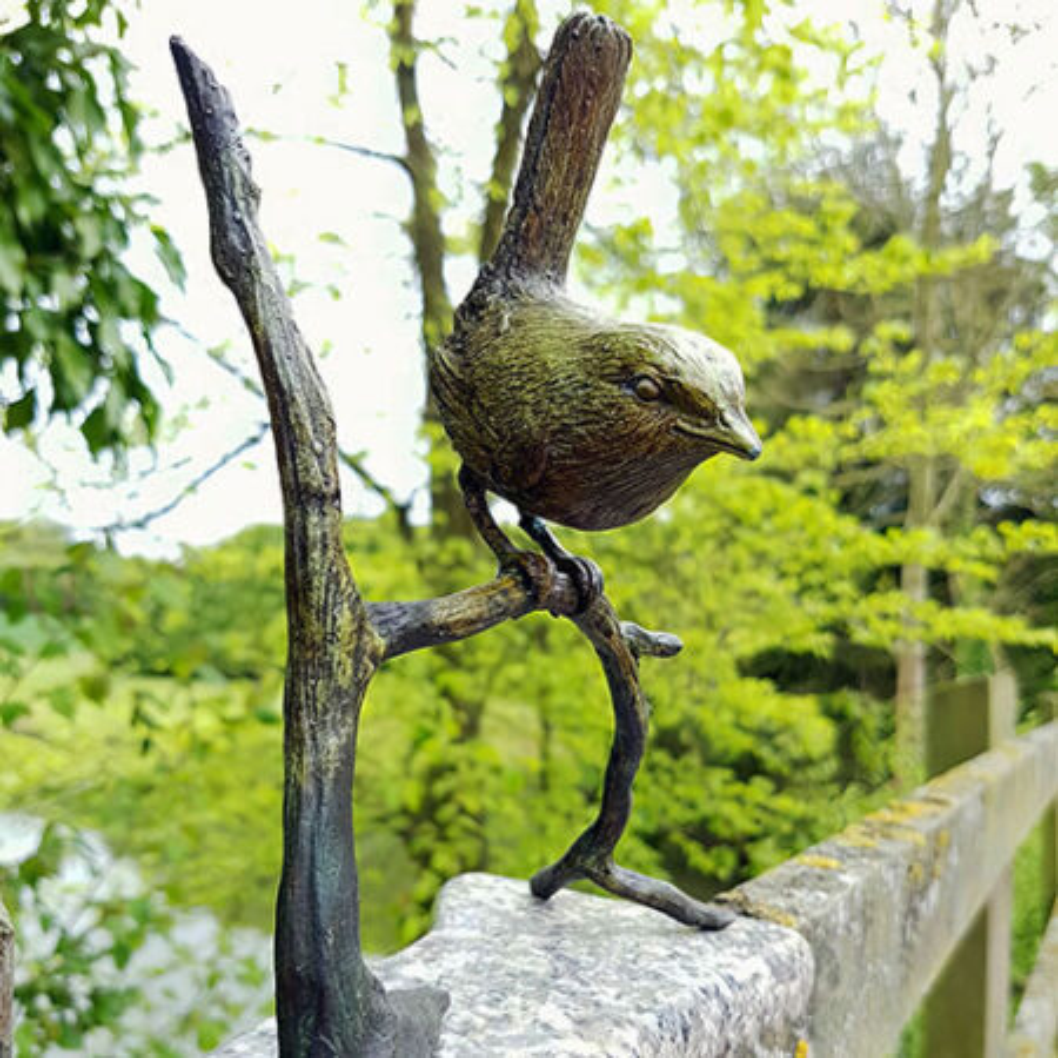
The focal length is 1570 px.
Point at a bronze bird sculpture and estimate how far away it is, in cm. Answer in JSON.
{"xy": [570, 360], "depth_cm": 31.1}
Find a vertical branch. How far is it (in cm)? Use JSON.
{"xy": [621, 779], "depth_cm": 38.8}
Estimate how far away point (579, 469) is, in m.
0.311
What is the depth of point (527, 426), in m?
0.312
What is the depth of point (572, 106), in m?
0.338
